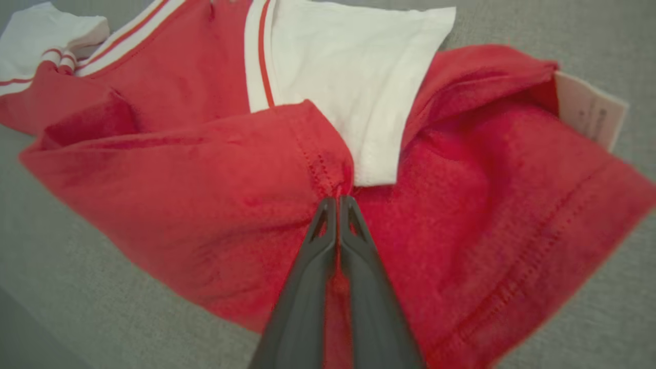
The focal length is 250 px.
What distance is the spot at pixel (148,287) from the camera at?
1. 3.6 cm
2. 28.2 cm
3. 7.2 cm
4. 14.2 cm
4
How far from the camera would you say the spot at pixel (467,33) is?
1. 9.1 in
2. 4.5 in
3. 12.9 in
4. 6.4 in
4
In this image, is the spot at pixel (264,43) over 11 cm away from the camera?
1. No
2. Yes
2
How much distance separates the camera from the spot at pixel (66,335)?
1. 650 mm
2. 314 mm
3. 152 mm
3
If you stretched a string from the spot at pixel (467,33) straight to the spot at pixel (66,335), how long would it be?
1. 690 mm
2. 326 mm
2
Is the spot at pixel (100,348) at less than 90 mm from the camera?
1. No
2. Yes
1
